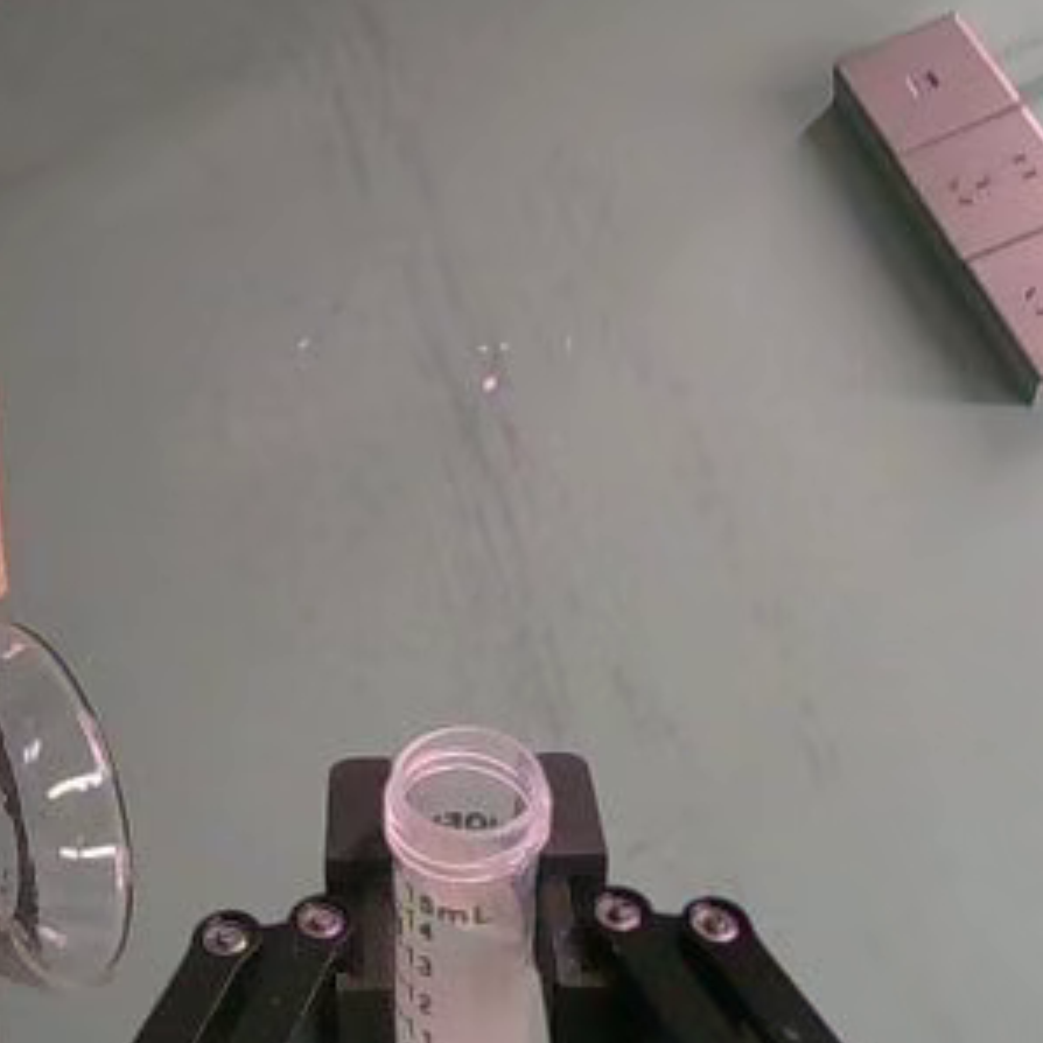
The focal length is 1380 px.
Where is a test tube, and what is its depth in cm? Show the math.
Location: (467, 796)
Edge pixels: (397, 903), (533, 903)
Size in the image = 533 - 397 = 136 px
Actual size ~ 1.4 cm
Distance = focal length * actual size / size in the image = 1380 * 1.4 / 136 = 14.2 cm
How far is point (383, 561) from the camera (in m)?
0.840
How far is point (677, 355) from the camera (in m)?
0.862
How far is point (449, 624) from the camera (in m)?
0.810
